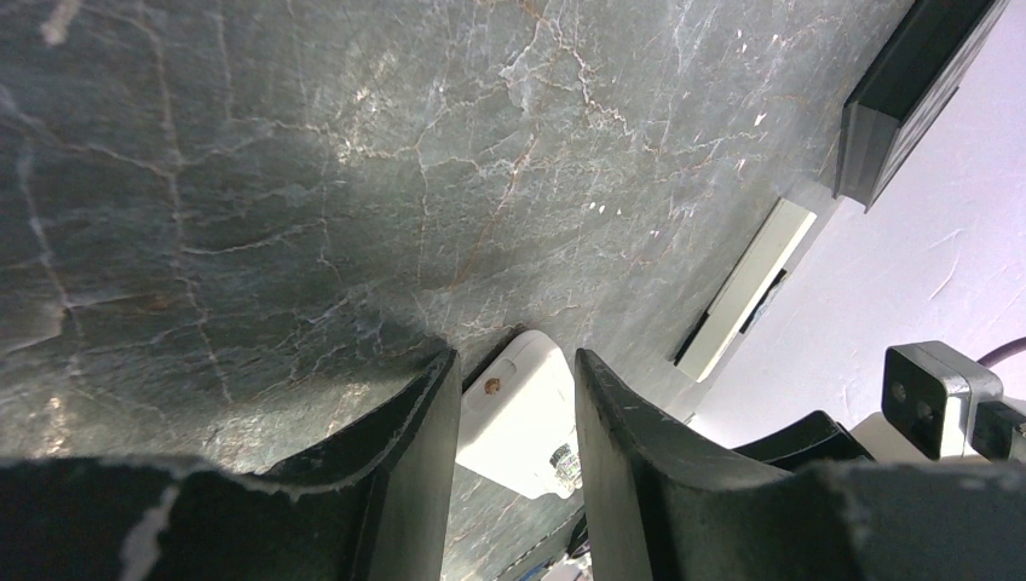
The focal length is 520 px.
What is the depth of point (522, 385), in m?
0.161
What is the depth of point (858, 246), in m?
0.745
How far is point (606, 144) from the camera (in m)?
0.147
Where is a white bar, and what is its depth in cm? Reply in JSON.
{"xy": [789, 223], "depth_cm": 36.9}
